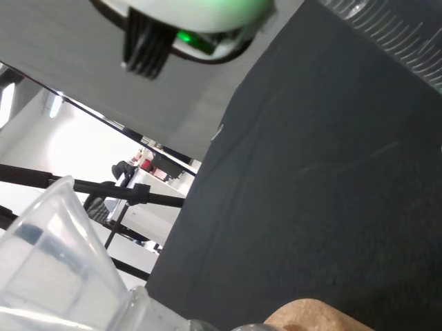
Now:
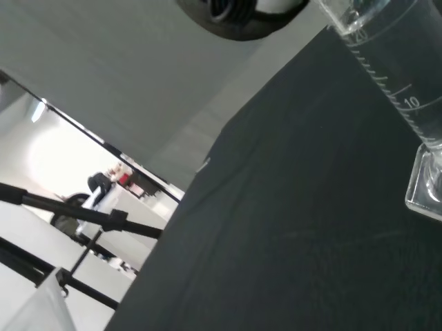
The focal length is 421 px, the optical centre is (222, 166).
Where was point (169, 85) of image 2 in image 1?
[177, 62]
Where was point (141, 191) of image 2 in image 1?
[165, 175]
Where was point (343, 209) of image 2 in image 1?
[345, 136]
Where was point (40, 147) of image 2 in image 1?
[61, 142]
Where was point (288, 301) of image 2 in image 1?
[300, 224]
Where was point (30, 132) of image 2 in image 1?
[49, 129]
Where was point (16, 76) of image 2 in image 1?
[29, 72]
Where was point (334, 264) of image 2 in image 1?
[339, 183]
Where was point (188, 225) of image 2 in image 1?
[208, 187]
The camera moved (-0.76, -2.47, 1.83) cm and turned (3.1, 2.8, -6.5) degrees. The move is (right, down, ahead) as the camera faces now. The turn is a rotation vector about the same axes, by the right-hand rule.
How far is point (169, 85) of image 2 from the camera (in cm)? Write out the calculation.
Same point in image 1: (177, 62)
Lens distortion: small
With the camera's turn undone = (177, 62) rotated by (-3.1, -2.8, 6.5) degrees = (168, 80)
Shift in y = 80 - 85 = -5 px, too small to triangulate
Depth by eye ~ 172.9 cm
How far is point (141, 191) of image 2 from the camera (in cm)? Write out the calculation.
Same point in image 1: (165, 175)
Lens distortion: small
With the camera's turn undone = (165, 175) rotated by (-3.1, -2.8, 6.5) degrees = (142, 190)
Shift in x = 142 - 141 = 1 px, too small to triangulate
Depth by eye ~ 559.9 cm
